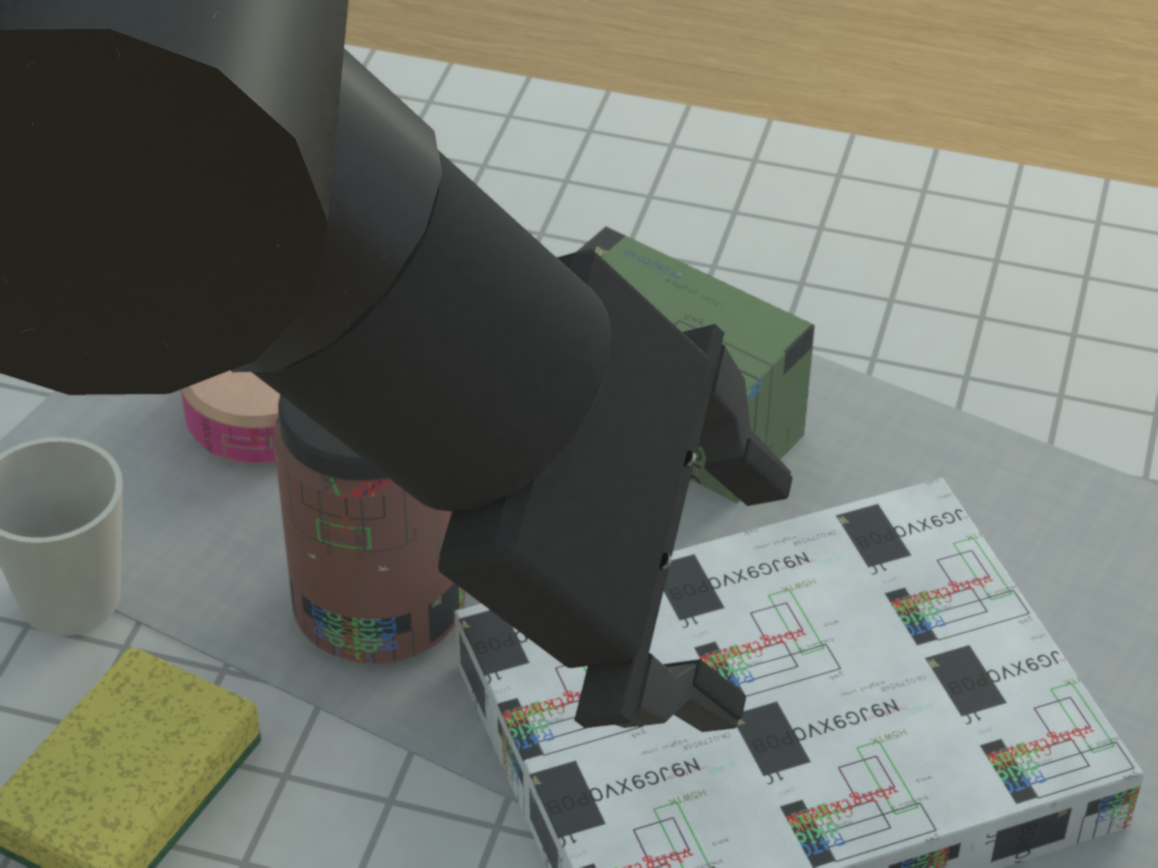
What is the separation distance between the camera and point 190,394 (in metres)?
1.275

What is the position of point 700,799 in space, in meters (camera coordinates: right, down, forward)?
(0.053, 0.161, 1.080)

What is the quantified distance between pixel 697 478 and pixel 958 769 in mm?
246

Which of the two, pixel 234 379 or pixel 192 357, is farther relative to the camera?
pixel 234 379

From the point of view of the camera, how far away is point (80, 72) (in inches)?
19.89

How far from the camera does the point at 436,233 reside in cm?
59.5

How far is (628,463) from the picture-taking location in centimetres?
67.5

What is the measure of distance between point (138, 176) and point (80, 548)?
651 mm

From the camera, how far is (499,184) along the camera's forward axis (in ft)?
4.784

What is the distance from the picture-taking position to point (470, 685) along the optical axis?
116.7 centimetres

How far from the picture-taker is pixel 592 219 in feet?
4.709

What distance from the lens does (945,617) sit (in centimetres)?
115.8

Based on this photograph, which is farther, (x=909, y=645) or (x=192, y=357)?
(x=909, y=645)

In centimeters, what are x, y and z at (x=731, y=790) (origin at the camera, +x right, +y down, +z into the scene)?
(6.8, 15.8, 108.3)

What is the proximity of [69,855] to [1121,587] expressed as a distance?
530 mm

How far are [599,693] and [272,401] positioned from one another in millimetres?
626

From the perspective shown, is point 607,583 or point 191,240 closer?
point 191,240

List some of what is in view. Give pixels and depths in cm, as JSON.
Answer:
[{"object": "cup", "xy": [55, 504], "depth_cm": 120.8}]
